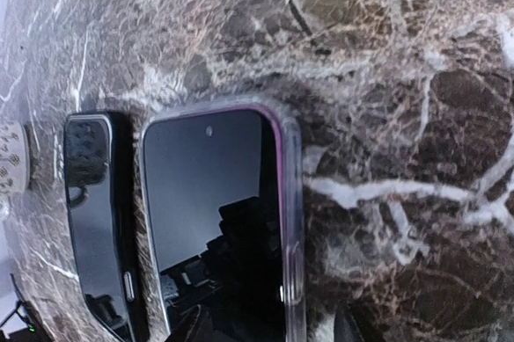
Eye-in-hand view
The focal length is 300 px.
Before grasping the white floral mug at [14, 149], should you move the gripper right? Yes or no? No
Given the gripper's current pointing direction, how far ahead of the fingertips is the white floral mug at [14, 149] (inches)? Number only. 6.3
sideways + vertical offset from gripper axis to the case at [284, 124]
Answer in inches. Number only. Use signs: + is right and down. 0.1, -2.4
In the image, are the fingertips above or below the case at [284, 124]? Below
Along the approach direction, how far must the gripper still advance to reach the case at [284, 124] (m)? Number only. 0.024
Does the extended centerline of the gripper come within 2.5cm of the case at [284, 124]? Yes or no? No
